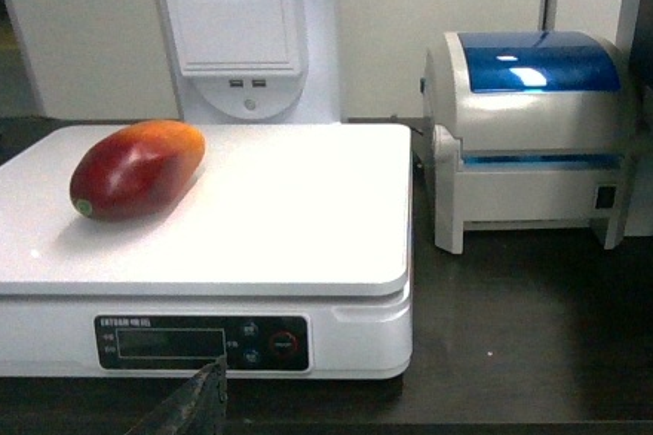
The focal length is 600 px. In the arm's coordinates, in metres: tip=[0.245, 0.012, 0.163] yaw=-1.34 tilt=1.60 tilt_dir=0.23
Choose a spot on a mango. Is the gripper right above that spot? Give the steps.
Mango: at (135, 167)
Going straight down, the gripper lands: below the picture
Gap right in the picture: about -0.192 m
Gap up in the picture: about 0.288 m
Picture right, in the arm's axes = (cos(yaw), sin(yaw)) = (cos(-1.34), sin(-1.34)) = (0.229, -0.973)
Picture up, in the arm's axes = (-sin(yaw), cos(yaw)) = (0.973, 0.229)
Move = gap right * picture right + gap up * picture up = -0.192 * (0.229, -0.973) + 0.288 * (0.973, 0.229) = (0.236, 0.253) m
Target = tip + move = (0.245, 0.012) + (0.236, 0.253) = (0.481, 0.265) m
Distance to move = sqrt(0.236^2 + 0.253^2) = 0.346 m
Lined up (within 0.02 m)? 0.346 >= 0.02, so no
